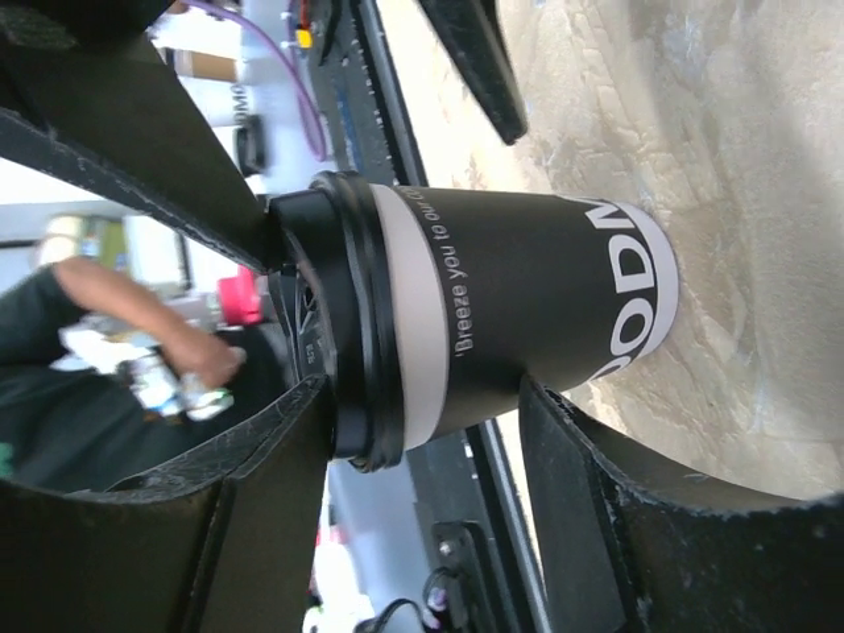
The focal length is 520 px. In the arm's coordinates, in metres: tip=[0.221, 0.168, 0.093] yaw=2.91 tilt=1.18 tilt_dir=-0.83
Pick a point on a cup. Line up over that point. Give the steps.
Cup: pixel (528, 290)
Going straight down, the gripper lands at: (650, 338)
Offset right in the picture ≈ 0.014 m, after correcting for the viewing angle (in raw pixels, the point is left of the landing spot)
Offset up in the picture ≈ 0.030 m
Picture right, in the arm's axes = (cos(yaw), sin(yaw)) = (cos(2.91), sin(2.91)) = (-0.973, 0.230)
Picture up, in the arm's axes = (-sin(yaw), cos(yaw)) = (-0.230, -0.973)
Move = offset right * picture right + offset up * picture up = 0.014 * (-0.973, 0.230) + 0.030 * (-0.230, -0.973) = (-0.021, -0.026) m
Goal = tip + move = (0.221, 0.168) + (-0.021, -0.026) = (0.200, 0.142) m
Length of the move = sqrt((-0.021)^2 + (-0.026)^2) = 0.033 m
Lined up to begin with (within 0.02 m)? 0.033 >= 0.02, so no
